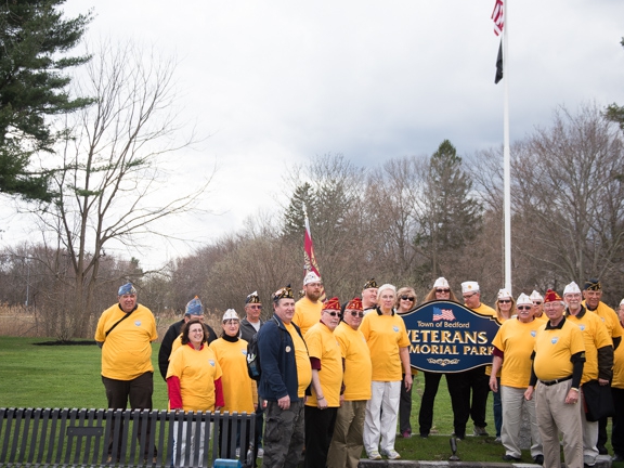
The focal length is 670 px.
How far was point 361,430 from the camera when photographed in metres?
7.26

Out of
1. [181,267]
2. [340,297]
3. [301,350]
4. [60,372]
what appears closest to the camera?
[301,350]

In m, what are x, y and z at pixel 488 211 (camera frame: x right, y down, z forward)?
(11.75, -1.50, 45.30)

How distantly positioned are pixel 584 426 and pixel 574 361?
1.54 meters

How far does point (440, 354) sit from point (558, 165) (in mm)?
24383

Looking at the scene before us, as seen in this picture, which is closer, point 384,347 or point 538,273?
point 384,347

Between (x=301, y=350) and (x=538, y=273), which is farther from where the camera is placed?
(x=538, y=273)

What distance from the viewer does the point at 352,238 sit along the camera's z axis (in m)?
37.0

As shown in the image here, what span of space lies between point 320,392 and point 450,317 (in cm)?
341

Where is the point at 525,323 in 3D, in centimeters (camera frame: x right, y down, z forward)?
(263, 110, 840)

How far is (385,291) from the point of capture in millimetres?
8220

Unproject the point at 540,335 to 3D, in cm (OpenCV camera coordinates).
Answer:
(247, 110, 740)

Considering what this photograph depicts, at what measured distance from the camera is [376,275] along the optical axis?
129ft

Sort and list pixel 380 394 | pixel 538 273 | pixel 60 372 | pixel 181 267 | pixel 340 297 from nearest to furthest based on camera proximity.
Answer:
pixel 380 394 → pixel 60 372 → pixel 340 297 → pixel 538 273 → pixel 181 267

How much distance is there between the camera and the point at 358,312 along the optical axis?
24.0 feet

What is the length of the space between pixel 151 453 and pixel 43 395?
7.74 meters

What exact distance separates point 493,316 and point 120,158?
25.5 meters

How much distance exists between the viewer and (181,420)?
5.56 m

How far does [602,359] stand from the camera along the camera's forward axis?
7827 mm

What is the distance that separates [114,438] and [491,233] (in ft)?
130

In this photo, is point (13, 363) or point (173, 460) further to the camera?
point (13, 363)

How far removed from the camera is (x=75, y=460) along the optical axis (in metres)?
5.49

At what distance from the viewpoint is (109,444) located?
586 cm
